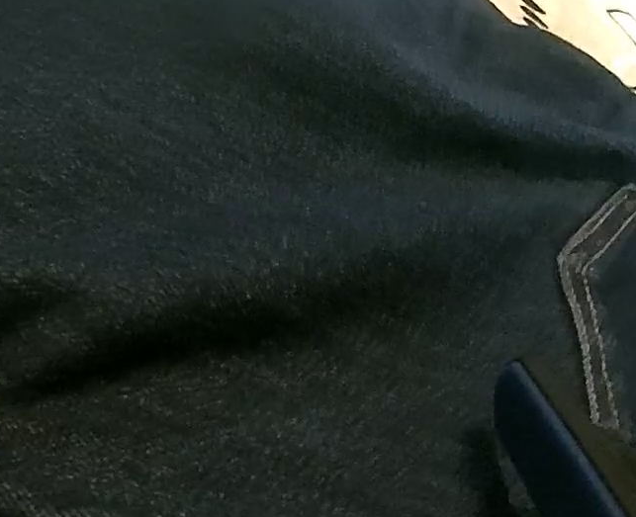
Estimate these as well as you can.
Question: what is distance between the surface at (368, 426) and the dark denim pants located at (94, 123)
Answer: 8.7 centimeters.

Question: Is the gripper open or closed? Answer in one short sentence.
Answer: It's not possible to tell, since only one finger seems to be in view.

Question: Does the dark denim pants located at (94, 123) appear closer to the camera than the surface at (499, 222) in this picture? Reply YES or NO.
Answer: YES.

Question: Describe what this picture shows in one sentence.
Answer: A close-up of dark, creased denim-like fabric with pale stitching at the right, a dark blue gripper finger at the lower right, and a bright, cream-coloured patch with dark marks in the top right corner.

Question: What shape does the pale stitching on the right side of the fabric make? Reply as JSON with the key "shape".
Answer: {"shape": "angled, like a bent corner"}

